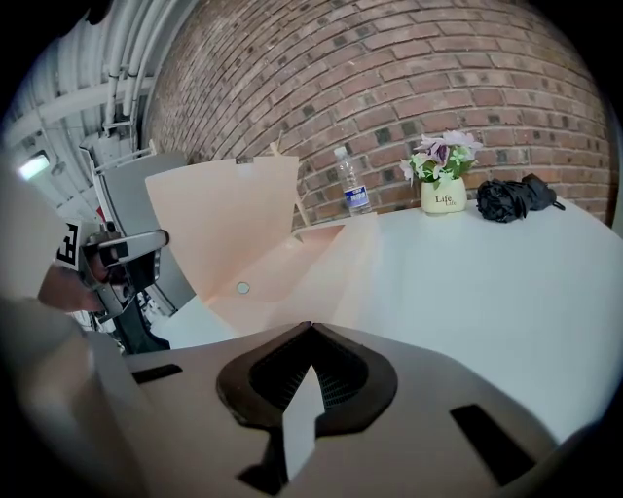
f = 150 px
**Question:** I want to know how far the spot at column 258, row 144 is from the camera.
(a) 82.7 centimeters
(b) 51.1 centimeters
**Answer:** (b) 51.1 centimeters

**Question:** Would the spot at column 364, row 193 be more than 20 centimeters from the camera in this shot?
(a) Yes
(b) No
**Answer:** (a) Yes

**Question:** I want to know how far the spot at column 182, row 296 is from the camera.
(a) 61.9 centimeters
(b) 122.4 centimeters
(c) 87.0 centimeters
(d) 172.3 centimeters
**Answer:** (a) 61.9 centimeters

**Question:** From where the camera sits, does the spot at column 301, row 197 lie nearer than the spot at column 312, row 117?
(a) No
(b) Yes
**Answer:** (a) No

**Question:** what is distance of the spot at column 294, row 127 to the camera
(a) 42.4 centimeters
(b) 69.2 centimeters
(c) 112.7 centimeters
(d) 183.7 centimeters
**Answer:** (a) 42.4 centimeters

